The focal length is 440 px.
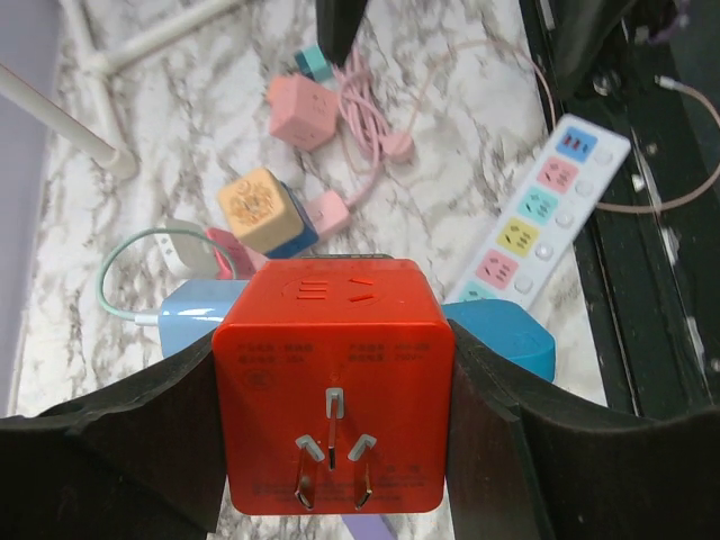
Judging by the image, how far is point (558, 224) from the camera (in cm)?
46.4

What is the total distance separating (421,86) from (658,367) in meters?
0.426

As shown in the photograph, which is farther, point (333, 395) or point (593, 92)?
point (593, 92)

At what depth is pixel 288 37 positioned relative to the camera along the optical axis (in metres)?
0.633

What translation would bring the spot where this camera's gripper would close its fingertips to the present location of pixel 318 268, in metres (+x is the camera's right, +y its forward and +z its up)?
(-0.009, 0.003, 0.021)

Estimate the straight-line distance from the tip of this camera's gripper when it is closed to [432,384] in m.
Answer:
0.044

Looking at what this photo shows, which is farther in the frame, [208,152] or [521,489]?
[208,152]

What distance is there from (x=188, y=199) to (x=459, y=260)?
36.8 centimetres

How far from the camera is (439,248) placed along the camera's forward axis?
51.2 centimetres

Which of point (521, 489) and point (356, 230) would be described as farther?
point (356, 230)

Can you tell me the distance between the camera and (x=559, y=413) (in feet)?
0.244

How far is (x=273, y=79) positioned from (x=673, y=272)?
55.2 cm

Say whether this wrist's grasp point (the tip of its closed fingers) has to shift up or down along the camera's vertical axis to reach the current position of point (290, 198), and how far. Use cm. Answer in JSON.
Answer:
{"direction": "up", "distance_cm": 9.6}

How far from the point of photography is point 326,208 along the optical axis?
52.2 centimetres

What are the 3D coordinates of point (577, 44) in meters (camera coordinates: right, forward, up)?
(0.067, 0.137, 0.072)

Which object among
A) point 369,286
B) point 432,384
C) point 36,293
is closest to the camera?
point 432,384

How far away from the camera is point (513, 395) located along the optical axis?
8.4cm

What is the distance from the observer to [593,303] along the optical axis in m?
0.467

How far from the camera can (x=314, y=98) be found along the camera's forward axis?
522 mm

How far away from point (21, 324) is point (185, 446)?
725 millimetres

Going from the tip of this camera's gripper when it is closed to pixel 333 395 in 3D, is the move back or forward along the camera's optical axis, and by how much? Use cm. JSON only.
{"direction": "back", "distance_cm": 6.5}

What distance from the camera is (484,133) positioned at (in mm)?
538

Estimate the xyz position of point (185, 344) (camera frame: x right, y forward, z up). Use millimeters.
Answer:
(-72, 177, -28)

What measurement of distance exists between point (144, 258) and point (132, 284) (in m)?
0.037

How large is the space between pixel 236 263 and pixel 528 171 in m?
0.352

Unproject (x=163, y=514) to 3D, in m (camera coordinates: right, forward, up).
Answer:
(-0.013, 0.029, -0.016)

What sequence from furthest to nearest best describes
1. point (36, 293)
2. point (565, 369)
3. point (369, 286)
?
point (36, 293)
point (565, 369)
point (369, 286)
